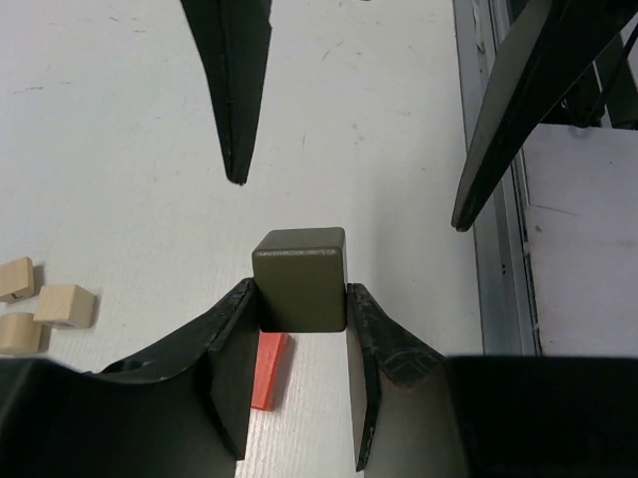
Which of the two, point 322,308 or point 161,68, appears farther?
point 161,68

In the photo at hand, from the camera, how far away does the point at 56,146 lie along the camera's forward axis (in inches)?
17.04

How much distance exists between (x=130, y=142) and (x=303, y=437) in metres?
0.329

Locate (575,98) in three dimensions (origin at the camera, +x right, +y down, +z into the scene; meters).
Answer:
(0.248, -0.136, 0.401)

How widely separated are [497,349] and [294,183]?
0.734 ft

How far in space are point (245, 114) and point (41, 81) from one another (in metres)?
0.457

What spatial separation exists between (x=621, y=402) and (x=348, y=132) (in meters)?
0.400

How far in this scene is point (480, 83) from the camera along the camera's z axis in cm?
42.9

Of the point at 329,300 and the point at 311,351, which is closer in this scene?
the point at 329,300

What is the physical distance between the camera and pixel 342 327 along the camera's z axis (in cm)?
13.8

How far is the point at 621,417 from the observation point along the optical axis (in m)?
0.031

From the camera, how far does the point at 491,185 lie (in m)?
0.135

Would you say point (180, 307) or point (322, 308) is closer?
point (322, 308)

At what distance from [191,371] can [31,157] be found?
1.526ft

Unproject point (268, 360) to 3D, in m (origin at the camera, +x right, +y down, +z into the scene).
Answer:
(-0.036, 0.087, 0.300)

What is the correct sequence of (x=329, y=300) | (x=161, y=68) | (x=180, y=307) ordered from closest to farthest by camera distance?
(x=329, y=300) → (x=180, y=307) → (x=161, y=68)

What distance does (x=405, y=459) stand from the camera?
60 mm

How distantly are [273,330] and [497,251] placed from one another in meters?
0.269

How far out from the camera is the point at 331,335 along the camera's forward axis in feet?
1.088

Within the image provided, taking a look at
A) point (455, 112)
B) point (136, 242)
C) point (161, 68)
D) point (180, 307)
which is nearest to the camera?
point (180, 307)

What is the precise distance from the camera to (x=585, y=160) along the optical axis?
0.379m

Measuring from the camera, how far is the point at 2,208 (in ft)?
1.330

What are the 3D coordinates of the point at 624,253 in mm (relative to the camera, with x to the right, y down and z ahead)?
(251, 12, 340)
